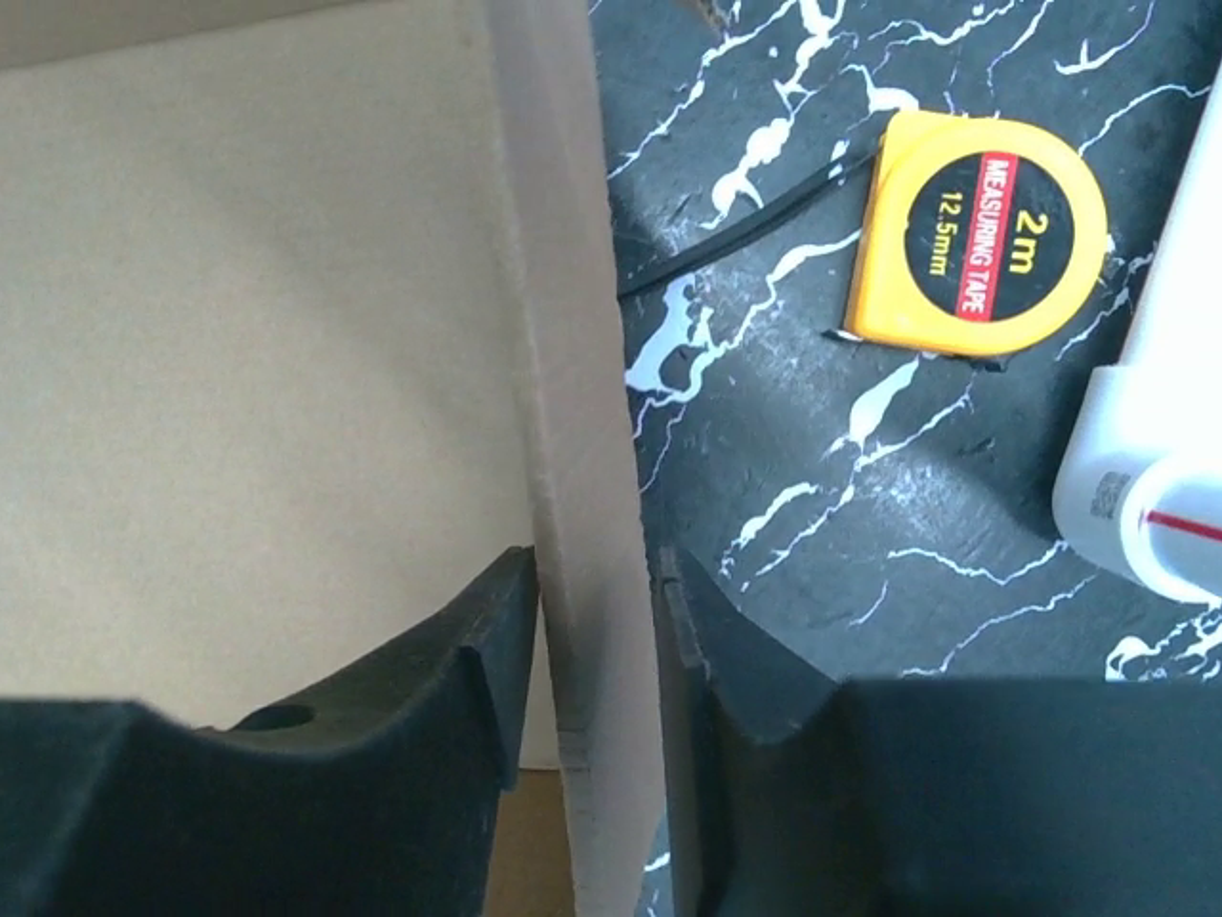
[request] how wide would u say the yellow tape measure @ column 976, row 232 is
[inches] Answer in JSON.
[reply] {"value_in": 2.2}
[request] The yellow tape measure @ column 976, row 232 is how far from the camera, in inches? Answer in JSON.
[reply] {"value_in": 7.8}
